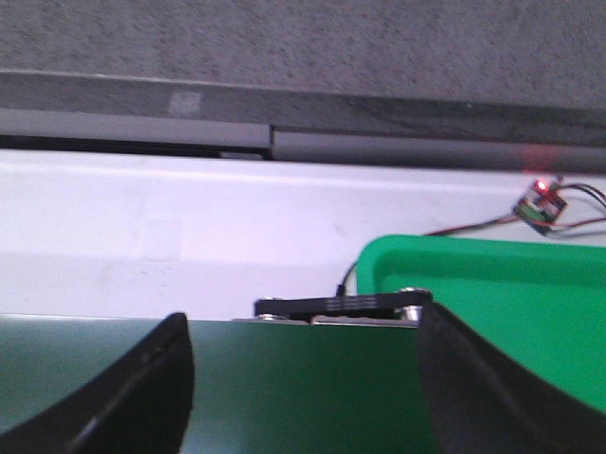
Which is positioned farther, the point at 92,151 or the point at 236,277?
the point at 92,151

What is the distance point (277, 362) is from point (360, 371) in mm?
48

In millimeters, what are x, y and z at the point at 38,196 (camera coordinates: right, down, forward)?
(-221, -17, 397)

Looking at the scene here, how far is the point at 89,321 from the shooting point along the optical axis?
0.899ft

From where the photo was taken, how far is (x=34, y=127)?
412mm

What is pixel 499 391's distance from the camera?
0.244 ft

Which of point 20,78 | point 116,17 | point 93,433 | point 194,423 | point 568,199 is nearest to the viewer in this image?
point 93,433

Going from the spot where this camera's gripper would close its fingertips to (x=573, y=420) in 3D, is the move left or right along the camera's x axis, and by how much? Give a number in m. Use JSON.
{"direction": "right", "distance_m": 0.035}

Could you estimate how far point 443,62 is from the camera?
1.275 feet

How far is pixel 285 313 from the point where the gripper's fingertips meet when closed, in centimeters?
18.1

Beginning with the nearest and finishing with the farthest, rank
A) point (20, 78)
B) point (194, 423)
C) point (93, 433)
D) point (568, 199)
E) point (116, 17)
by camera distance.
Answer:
point (93, 433)
point (194, 423)
point (20, 78)
point (116, 17)
point (568, 199)

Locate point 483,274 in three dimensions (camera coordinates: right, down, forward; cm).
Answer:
(14.7, 4.7, 37.6)

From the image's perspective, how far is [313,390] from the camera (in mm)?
264

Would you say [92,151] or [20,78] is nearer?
[20,78]

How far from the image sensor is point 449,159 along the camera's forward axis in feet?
1.463

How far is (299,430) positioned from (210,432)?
0.047 m

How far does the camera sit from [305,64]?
1.229ft

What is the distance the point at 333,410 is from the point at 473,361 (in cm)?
19.3

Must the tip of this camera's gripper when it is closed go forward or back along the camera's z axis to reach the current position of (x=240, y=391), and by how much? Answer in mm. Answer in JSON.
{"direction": "forward", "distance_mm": 144}

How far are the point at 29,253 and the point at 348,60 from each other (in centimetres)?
29.6

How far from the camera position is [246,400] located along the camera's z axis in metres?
0.258

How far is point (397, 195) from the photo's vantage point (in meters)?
0.427

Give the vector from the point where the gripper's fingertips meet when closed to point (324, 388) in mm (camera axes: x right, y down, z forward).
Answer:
(11, 66, 148)

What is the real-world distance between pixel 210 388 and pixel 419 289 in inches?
5.55

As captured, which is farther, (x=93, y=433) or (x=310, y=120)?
(x=310, y=120)

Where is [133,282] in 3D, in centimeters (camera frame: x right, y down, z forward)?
(-12.7, 5.1, 35.9)

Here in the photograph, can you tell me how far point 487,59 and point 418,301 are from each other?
0.226 m
